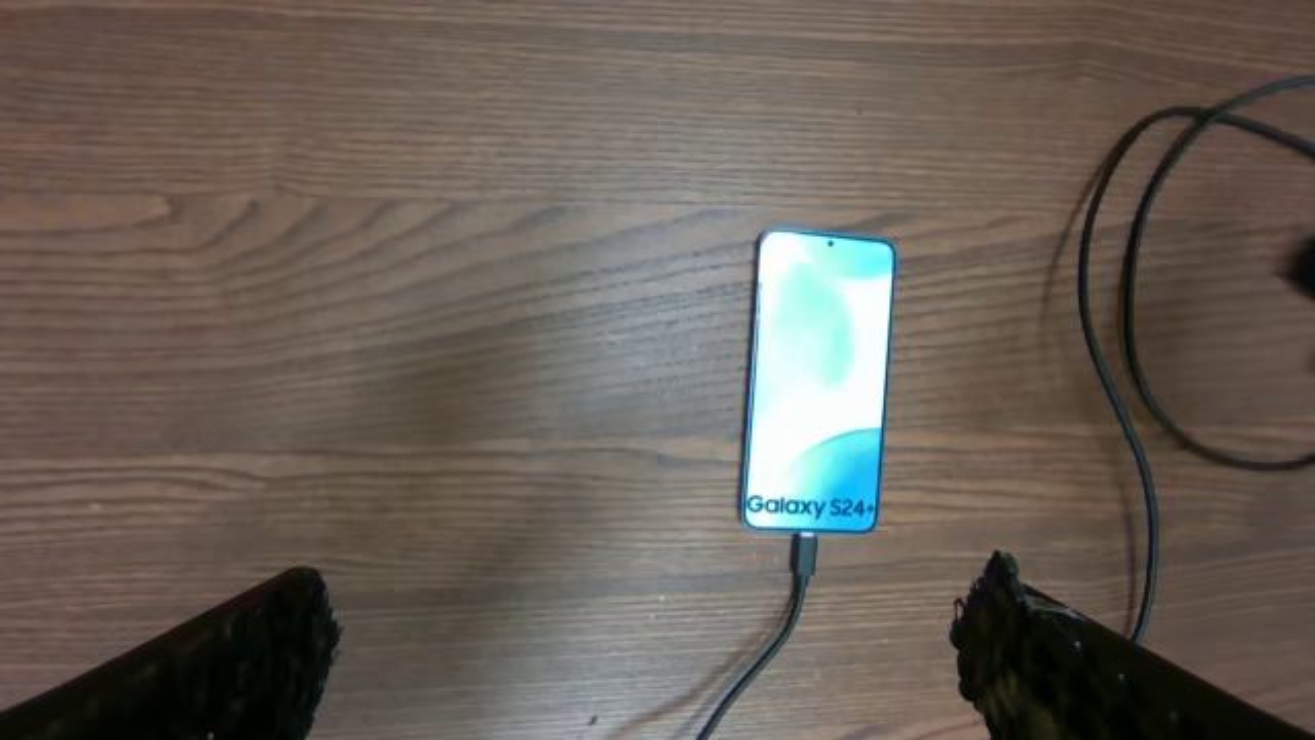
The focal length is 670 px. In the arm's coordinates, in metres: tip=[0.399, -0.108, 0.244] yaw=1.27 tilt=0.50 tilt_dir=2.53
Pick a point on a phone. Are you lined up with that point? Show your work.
Phone: at (824, 299)
Spot straight below the gripper: (577, 443)
Offset right in the image: about 0.128 m
Offset up in the image: about 0.075 m
Image right, in the arm's axes = (cos(yaw), sin(yaw)) = (cos(1.27), sin(1.27)) = (0.296, 0.955)
Image up, in the arm's axes = (-sin(yaw), cos(yaw)) = (-0.955, 0.296)
Move = offset right * image right + offset up * image up = 0.128 * (0.296, 0.955) + 0.075 * (-0.955, 0.296) = (-0.034, 0.144) m
New position = tip + move = (0.399, -0.108) + (-0.034, 0.144) = (0.365, 0.036) m
Length of the move = sqrt((-0.034)^2 + 0.144^2) = 0.148 m
Lined up (within 0.02 m)? 0.148 >= 0.02, so no
